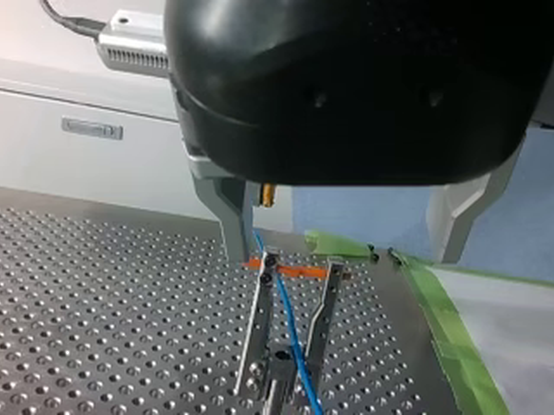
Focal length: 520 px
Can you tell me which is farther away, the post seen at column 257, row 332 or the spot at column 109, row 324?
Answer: the spot at column 109, row 324
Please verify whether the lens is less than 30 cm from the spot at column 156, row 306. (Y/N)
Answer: N
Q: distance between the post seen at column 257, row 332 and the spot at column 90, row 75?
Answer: 98.1 cm
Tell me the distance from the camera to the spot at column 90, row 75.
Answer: 106.1 cm
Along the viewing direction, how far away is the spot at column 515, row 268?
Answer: 72.9 cm
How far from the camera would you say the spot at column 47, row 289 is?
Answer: 45.4 cm
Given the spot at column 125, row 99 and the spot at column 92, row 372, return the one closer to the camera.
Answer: the spot at column 92, row 372
